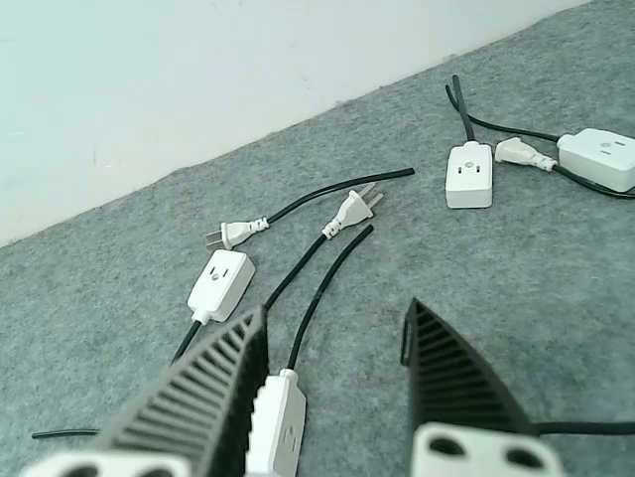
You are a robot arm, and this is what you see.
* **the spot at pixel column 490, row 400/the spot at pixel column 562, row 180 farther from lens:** the spot at pixel column 562, row 180
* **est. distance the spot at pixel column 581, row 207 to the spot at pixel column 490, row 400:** 0.249 m
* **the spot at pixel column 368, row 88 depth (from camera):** 0.470 m
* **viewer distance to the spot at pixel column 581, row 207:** 0.288 m
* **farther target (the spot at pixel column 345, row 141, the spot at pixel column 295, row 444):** the spot at pixel column 345, row 141
